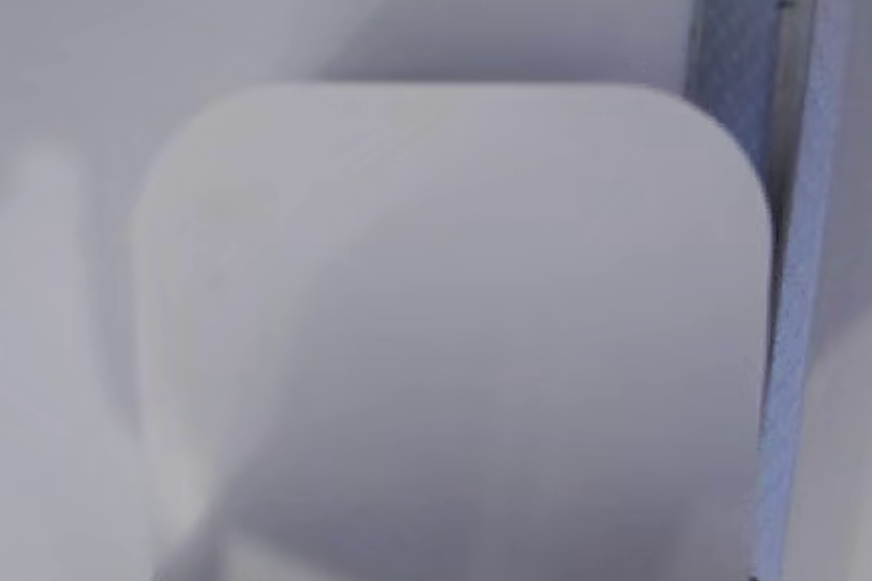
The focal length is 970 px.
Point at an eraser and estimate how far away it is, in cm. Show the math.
Position in the image: (454, 387)
Endpoints: (160, 513), (751, 513)
Apparent size = 751 - 160 = 591 px
True size ≈ 6.0 cm
Distance = focal length · true size / apparent size = 970 · 6.0 / 591 = 9.8 cm
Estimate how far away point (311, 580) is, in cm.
10.0
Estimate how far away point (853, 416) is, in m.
0.138
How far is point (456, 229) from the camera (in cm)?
9.4
